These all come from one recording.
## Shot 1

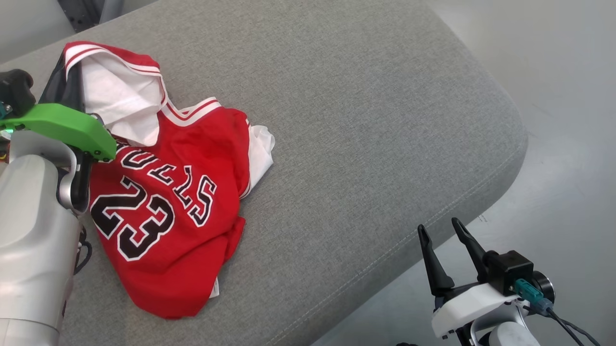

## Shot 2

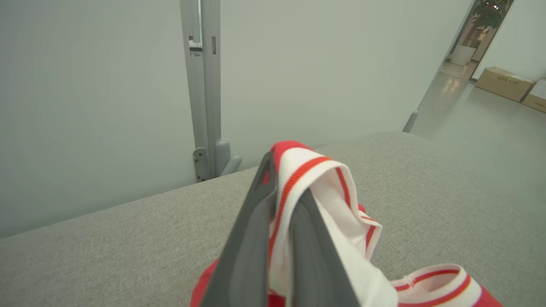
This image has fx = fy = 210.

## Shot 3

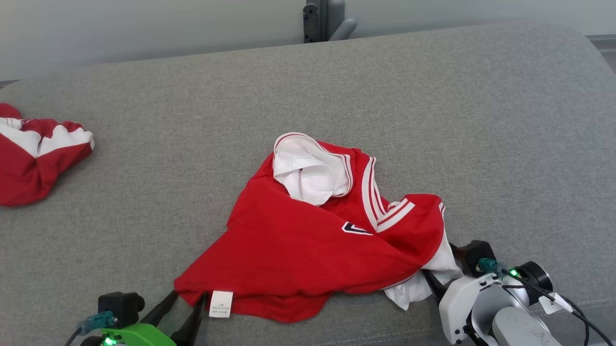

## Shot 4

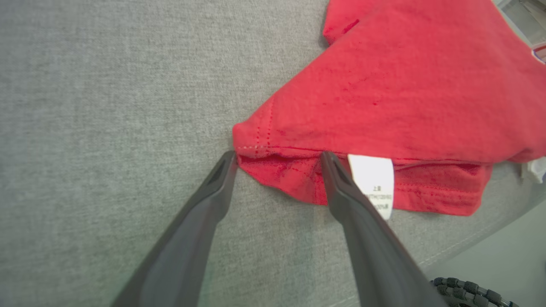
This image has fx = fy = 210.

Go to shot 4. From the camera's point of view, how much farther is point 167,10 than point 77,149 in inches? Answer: 1.3 in
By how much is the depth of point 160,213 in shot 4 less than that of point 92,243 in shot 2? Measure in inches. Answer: 3.7 in
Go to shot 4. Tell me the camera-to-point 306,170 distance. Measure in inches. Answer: 4.2 in
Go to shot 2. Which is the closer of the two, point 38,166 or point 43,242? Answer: Point 43,242
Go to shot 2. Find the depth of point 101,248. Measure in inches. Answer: 7.0 in
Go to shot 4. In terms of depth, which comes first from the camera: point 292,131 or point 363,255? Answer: Point 363,255
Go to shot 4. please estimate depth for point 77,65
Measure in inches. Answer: 3.6 in
